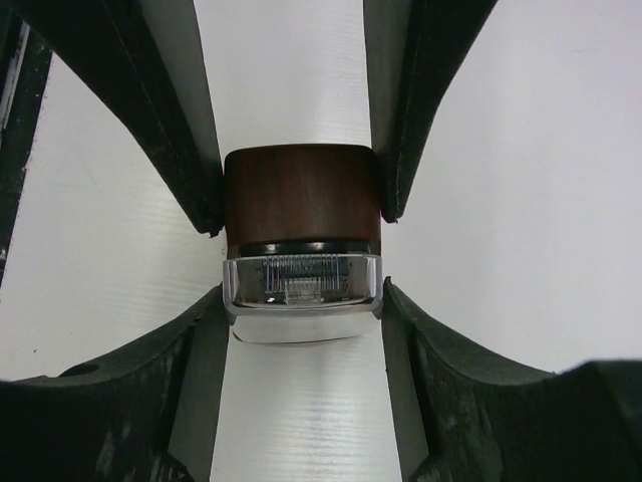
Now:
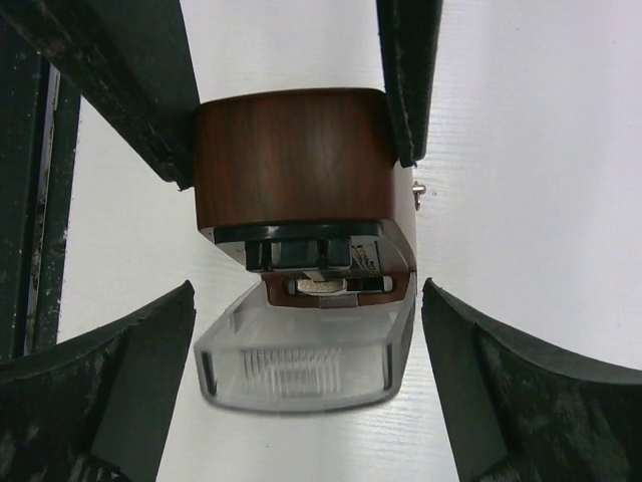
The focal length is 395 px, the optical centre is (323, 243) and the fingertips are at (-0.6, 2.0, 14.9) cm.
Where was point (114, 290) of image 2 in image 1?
[58, 310]
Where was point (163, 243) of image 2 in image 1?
[112, 263]
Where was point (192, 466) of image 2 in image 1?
out of view
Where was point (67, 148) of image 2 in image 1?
[15, 166]
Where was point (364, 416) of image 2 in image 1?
[315, 429]
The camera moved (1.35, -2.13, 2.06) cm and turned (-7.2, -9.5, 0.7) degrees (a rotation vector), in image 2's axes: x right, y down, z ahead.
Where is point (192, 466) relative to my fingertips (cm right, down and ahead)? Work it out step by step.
Same point in image 1: out of view, so can't triangulate
Estimated depth ≈ 27.6 cm
Right of the camera ≈ -9.3 cm
Down from the camera ≈ 15.8 cm
From the fingertips = (right, down, depth) - fingertips = (-9.3, 15.8, 27.6) - (-0.6, 2.0, 14.9) = (-8.7, 13.8, 12.7) cm
Is that point where the fingertips would close? no
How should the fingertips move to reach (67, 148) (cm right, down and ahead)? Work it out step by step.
Same point in image 1: (15, 166)
Lens distortion: small
Corrected for the turn = (15, 166) rotated by (7.2, 9.5, -0.7) degrees = (101, 127)
Disparity in x = 101 - 67 = 34 px
Pixels from centre = 101 - 323 = -222 px
Depth = (focal length * move right - pixels from centre * move ahead) / disparity = (395 * 1.35 - (-222) * 2.06) / 34 = (533.25 - (-457.32)) / 34 = 990.57 / 34 = 29.1 cm
Right of the camera ≈ -19.1 cm
Down from the camera ≈ -7.1 cm
From the fingertips = (right, down, depth) - fingertips = (-19.1, -7.1, 29.1) - (-0.6, 2.0, 14.9) = (-18.5, -9.1, 14.2) cm
Is that point where the fingertips would close? no
